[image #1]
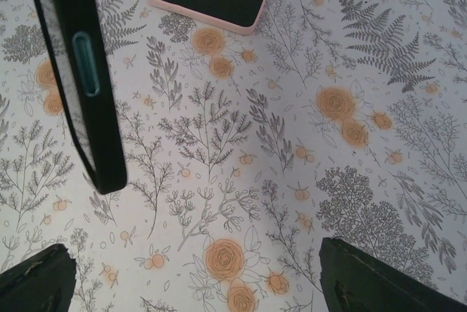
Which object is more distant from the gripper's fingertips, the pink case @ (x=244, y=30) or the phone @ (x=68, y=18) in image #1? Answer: The pink case
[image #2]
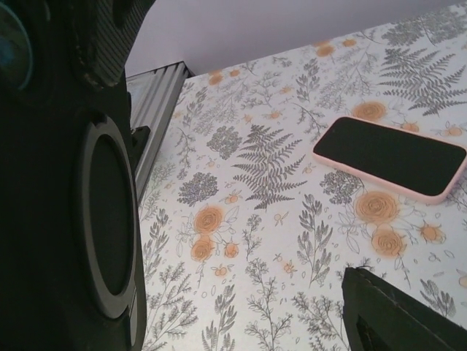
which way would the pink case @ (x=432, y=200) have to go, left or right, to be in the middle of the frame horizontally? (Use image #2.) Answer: Left
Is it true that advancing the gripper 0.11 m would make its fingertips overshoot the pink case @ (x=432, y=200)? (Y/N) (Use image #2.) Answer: N
